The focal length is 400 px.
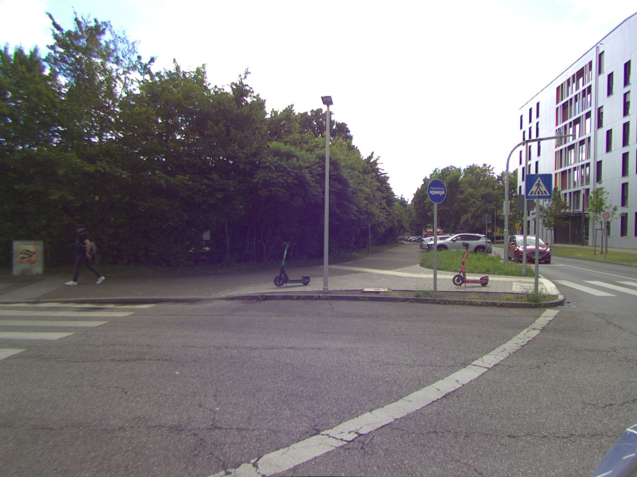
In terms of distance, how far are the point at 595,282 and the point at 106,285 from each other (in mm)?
15200

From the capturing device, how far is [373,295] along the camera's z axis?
9.87 m

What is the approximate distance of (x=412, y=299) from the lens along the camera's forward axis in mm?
9570

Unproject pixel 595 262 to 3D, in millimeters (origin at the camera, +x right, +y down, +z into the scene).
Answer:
(15377, 1281, 21799)

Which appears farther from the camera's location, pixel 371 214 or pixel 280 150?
pixel 371 214

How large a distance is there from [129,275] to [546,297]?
1282 cm

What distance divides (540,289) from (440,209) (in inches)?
1485

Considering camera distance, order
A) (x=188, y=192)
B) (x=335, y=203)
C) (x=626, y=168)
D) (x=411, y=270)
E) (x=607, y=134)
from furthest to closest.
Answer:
(x=607, y=134), (x=626, y=168), (x=335, y=203), (x=411, y=270), (x=188, y=192)

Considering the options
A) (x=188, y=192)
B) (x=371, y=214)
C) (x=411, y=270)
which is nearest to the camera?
(x=188, y=192)

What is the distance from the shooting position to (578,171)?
48.2 metres

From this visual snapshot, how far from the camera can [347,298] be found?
392 inches

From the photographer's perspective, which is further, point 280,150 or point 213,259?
point 213,259

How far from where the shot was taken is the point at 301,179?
51.6 feet

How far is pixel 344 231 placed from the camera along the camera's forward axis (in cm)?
2436

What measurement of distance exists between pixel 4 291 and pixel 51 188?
10.4ft

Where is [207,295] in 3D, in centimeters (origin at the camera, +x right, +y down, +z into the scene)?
(-290, 144, 1038)

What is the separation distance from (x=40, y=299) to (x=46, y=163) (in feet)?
15.6

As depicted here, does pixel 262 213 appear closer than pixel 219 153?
No

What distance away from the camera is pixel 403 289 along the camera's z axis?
10.9m

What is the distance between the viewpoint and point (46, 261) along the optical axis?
602 inches

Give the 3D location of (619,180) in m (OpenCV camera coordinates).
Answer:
(29.83, -5.51, 38.79)

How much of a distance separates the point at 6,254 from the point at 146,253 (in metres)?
5.01

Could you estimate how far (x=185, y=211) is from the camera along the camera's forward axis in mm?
15733
